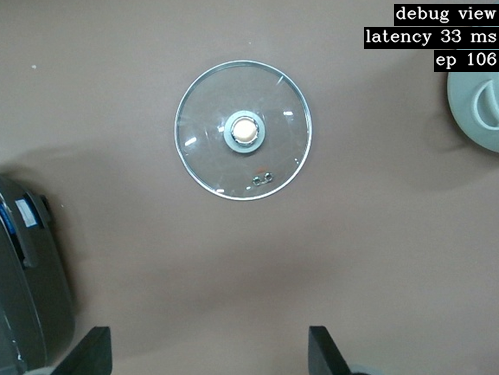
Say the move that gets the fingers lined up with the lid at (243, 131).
28mm to the right and 151mm up
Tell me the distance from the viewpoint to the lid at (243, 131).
538mm
